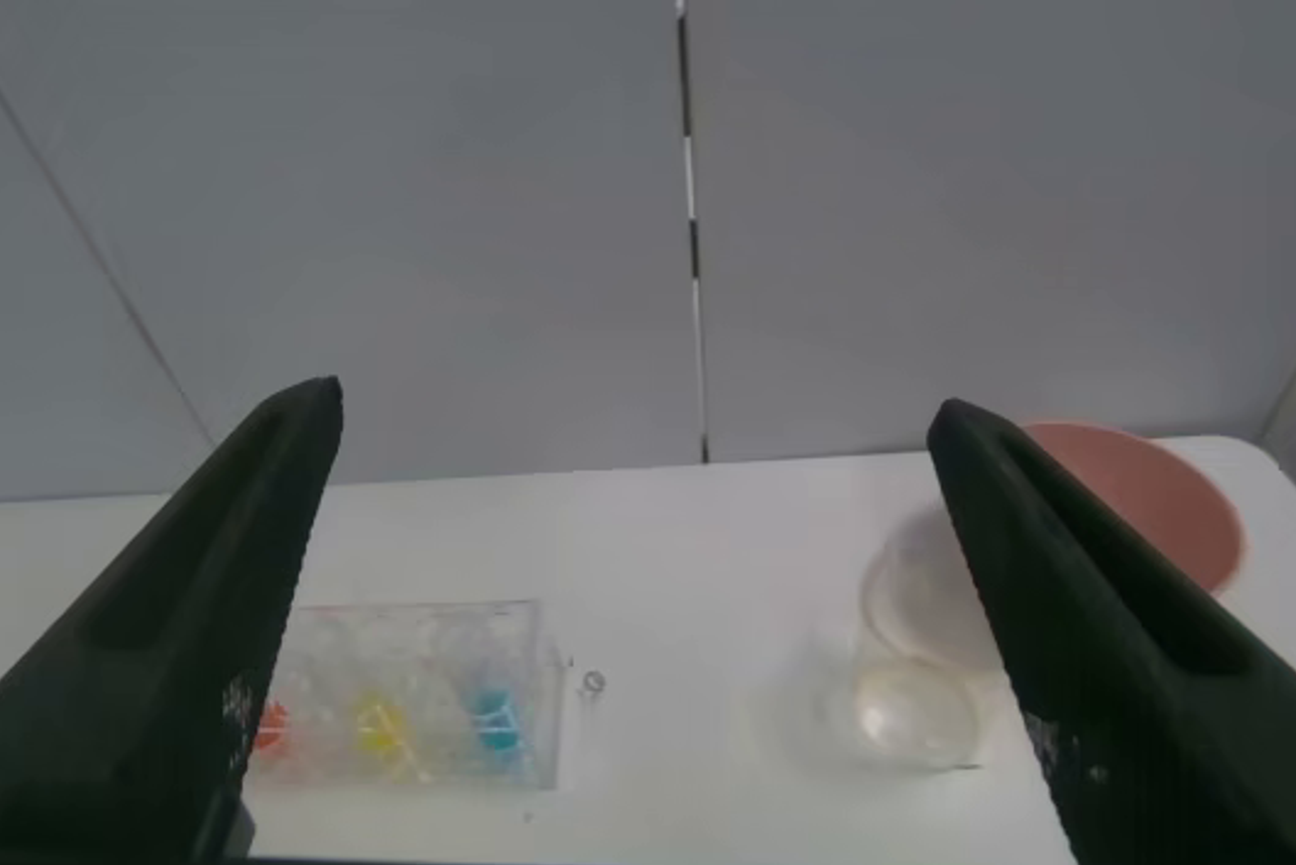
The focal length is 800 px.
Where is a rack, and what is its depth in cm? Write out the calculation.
Position in the image: (403, 643)
Edge pixels: (407, 782), (412, 605)
Span in pixels = √((412 - 407)² + (782 - 605)²) = 177 px
Physical span ≈ 10.5 cm
Depth = focal length × physical span / span in pixels = 800 × 10.5 / 177 = 47.5 cm
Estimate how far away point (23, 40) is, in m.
0.432
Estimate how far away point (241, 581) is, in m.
0.086
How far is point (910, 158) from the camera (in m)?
0.445
